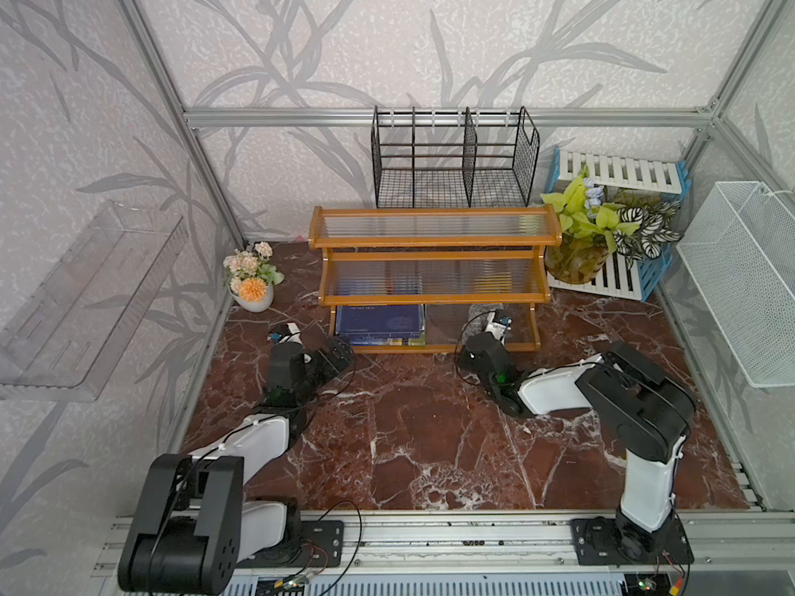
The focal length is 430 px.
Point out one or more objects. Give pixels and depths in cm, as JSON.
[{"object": "black wire rack", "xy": [423, 157], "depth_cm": 107.1}, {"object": "variegated dark leaf plant", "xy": [652, 215], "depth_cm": 91.3}, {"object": "white slatted crate blue frame", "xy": [619, 178], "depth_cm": 98.7}, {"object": "flower pot with orange flowers", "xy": [252, 280], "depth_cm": 99.9}, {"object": "aluminium base rail", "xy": [753, 537], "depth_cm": 77.1}, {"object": "green potted plant", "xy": [589, 230], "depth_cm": 92.7}]
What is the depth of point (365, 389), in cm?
94.1
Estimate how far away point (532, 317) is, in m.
1.022
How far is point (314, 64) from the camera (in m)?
0.891
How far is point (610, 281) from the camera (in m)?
1.119
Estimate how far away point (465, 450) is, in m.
0.861
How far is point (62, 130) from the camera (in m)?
0.669
